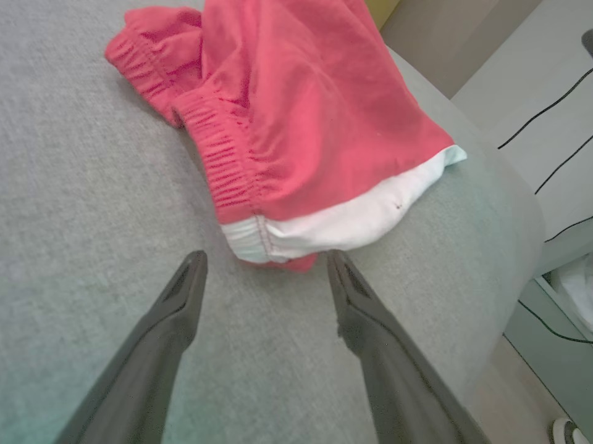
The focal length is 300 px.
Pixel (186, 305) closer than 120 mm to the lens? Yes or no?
Yes.
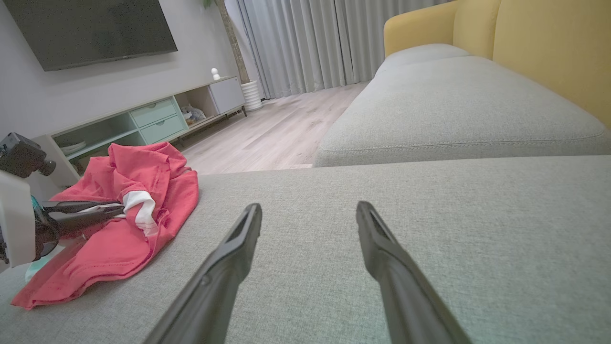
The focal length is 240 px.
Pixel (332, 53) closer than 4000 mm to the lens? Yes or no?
Yes.
